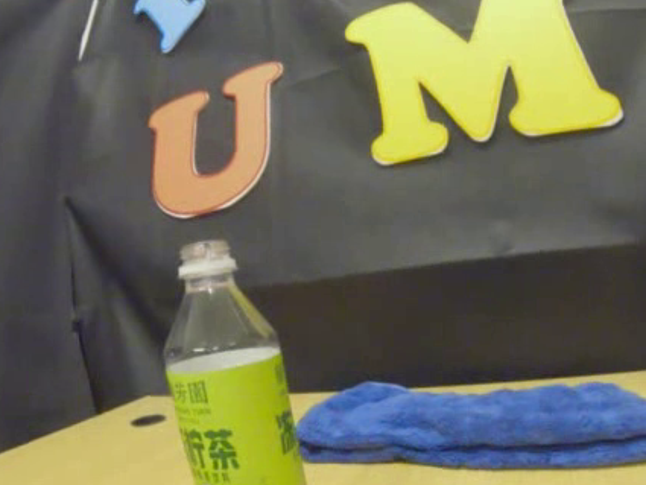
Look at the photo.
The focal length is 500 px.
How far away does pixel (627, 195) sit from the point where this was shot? 505 millimeters
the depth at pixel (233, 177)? 804 millimeters
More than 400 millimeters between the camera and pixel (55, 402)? yes
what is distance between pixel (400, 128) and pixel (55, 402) 910 millimeters
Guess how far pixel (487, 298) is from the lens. 582 millimeters
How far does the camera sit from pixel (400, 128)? 678 millimeters
